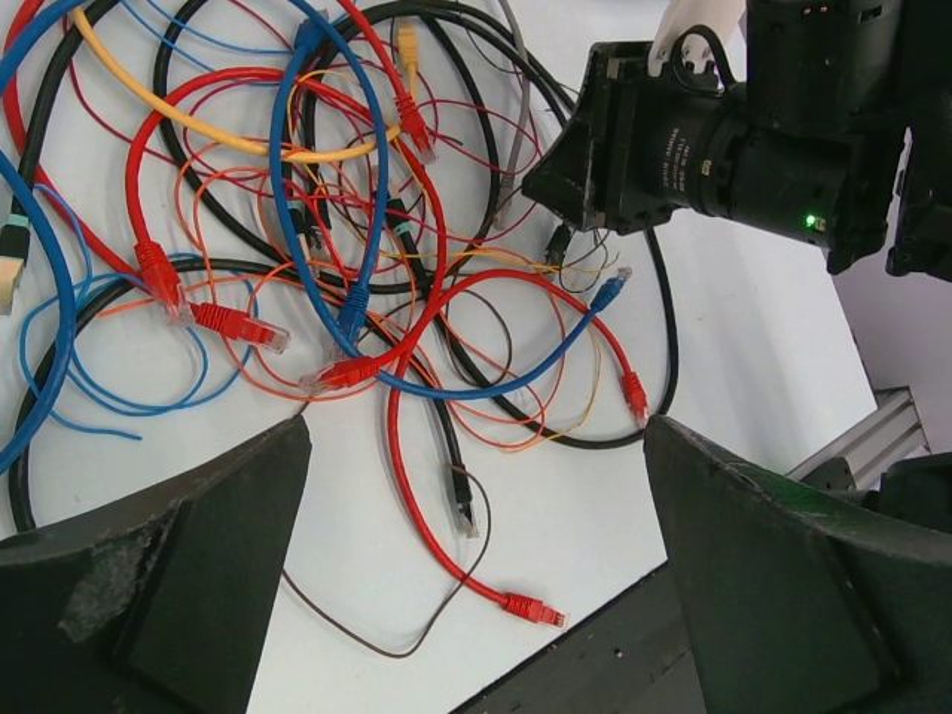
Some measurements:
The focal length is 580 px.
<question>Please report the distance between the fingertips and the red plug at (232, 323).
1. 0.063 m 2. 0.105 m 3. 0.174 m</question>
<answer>3.</answer>
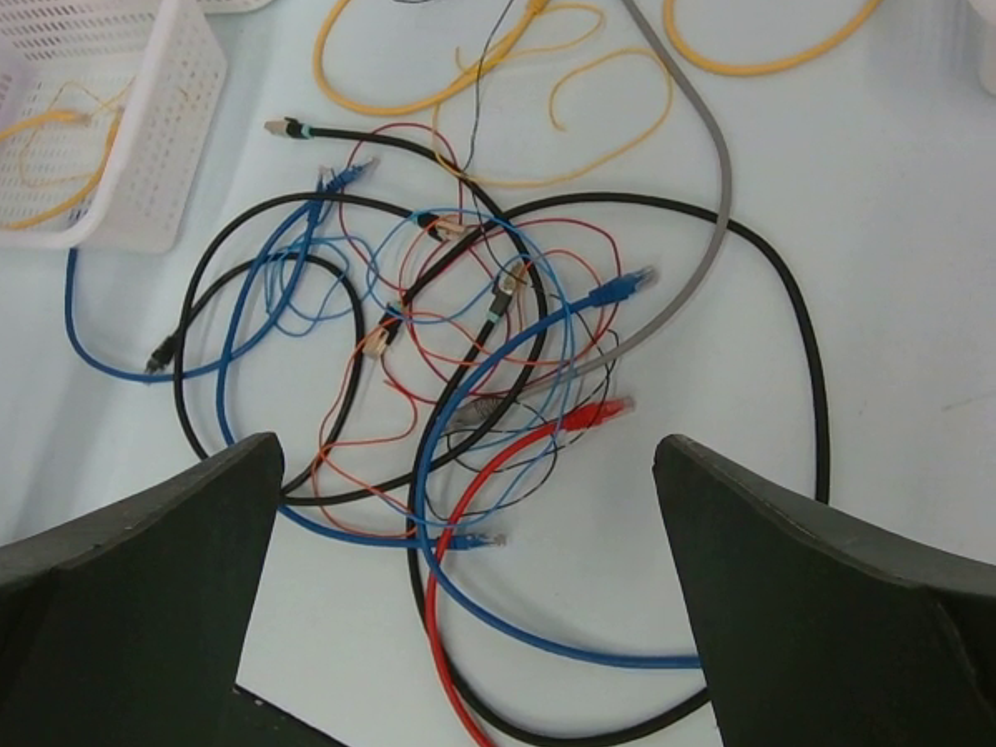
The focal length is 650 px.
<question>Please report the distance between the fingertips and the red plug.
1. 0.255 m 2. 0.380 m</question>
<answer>1.</answer>
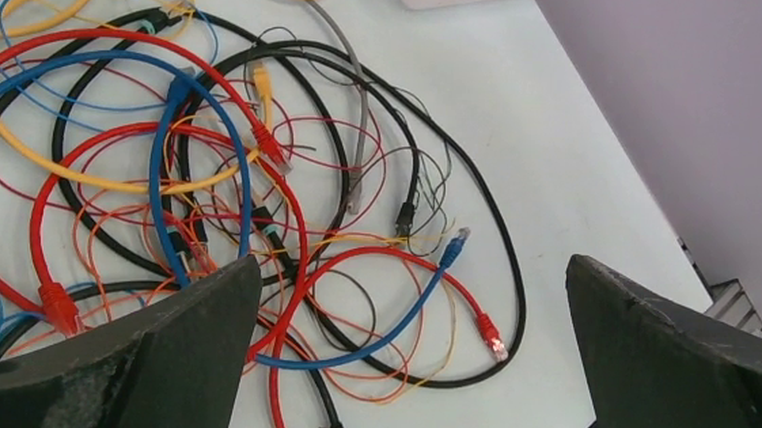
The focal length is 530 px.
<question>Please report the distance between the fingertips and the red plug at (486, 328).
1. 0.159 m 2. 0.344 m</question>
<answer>2.</answer>
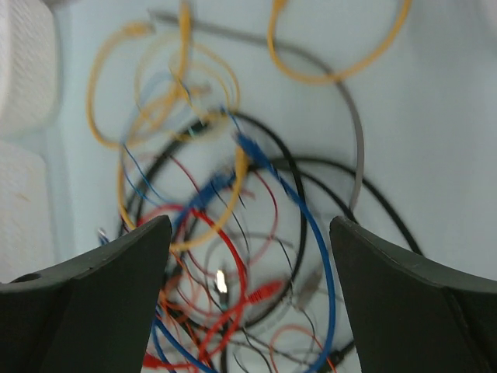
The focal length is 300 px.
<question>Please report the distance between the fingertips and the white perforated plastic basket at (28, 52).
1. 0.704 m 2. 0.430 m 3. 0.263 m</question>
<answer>2.</answer>
